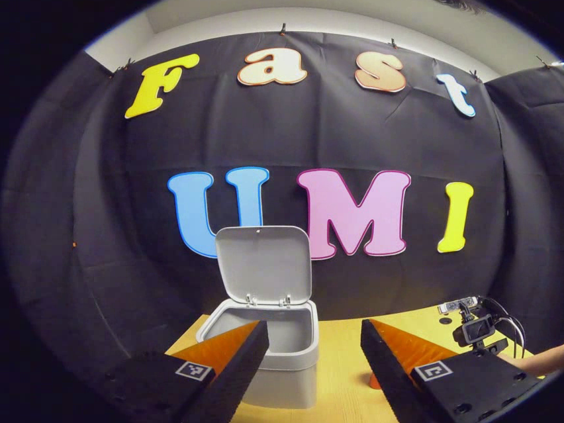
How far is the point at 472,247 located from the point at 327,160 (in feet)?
2.337

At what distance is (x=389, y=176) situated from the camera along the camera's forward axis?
1.908 feet

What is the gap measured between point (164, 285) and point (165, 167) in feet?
1.663

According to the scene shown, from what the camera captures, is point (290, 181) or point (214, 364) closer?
point (214, 364)

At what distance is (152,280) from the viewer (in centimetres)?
70.9

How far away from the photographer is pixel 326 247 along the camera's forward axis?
64.2 centimetres

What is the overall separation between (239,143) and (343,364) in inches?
32.28

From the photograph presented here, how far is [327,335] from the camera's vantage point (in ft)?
2.026

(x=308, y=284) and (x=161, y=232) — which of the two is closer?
(x=308, y=284)

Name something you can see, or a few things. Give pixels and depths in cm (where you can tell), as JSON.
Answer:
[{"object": "grey bin", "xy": [282, 357], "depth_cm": 23.7}, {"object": "can", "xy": [375, 380]}]

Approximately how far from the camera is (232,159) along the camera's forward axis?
617 mm

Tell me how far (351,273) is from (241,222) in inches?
16.20

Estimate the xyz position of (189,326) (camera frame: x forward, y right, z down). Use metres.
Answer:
(0.737, -0.433, 0.553)

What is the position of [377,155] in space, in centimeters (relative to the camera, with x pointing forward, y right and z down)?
(58.5, 28.8, -20.1)

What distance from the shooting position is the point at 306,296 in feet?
1.397

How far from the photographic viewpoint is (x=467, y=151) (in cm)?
53.5

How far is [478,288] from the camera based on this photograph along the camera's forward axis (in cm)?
59.5

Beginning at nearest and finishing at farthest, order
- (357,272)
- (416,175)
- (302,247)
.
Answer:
(302,247) → (416,175) → (357,272)
